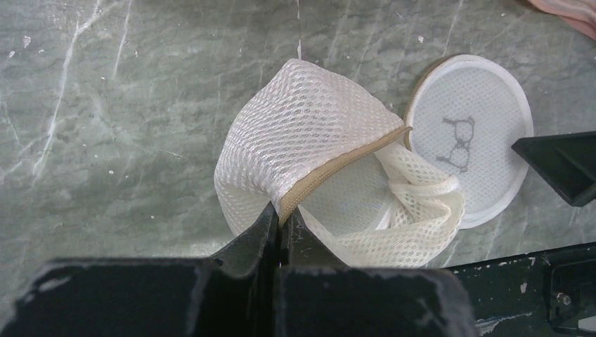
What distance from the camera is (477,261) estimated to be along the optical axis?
31.5 centimetres

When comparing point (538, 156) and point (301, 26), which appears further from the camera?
point (538, 156)

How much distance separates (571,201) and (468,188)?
0.261 feet

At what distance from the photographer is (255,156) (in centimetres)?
13.9

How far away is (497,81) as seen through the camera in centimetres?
30.3

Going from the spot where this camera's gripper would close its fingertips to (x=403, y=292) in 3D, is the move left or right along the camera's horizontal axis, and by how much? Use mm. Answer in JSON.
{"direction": "right", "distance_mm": 17}

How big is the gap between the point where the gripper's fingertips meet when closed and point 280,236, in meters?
0.049

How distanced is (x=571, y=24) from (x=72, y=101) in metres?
0.475

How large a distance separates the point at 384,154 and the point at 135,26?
0.207 m

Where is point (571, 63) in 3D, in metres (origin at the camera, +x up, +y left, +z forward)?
(0.116, -0.296, 0.325)

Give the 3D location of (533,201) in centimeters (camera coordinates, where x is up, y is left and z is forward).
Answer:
(-3.4, -25.8, 32.7)

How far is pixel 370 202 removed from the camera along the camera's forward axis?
275 mm

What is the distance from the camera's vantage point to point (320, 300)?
3.2 centimetres

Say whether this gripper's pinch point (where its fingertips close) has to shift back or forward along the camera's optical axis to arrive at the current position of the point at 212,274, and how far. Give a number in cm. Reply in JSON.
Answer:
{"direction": "back", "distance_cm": 11.3}

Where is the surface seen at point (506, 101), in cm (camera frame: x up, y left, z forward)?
(7.1, -21.5, 30.8)

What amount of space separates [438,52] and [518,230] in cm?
21.1

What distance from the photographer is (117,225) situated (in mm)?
228

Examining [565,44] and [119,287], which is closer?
[119,287]

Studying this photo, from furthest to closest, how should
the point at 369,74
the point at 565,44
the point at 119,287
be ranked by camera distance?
the point at 565,44, the point at 369,74, the point at 119,287

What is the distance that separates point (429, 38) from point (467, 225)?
0.187m

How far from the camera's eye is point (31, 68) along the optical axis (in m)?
0.207

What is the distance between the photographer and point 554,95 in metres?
0.323

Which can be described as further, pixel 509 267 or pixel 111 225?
pixel 509 267

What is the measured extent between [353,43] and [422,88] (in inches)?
3.04

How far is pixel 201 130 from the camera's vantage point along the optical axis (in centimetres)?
23.7

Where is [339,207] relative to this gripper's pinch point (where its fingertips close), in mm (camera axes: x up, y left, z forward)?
(-15, -43, 119)

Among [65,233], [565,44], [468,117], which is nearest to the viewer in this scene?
[65,233]
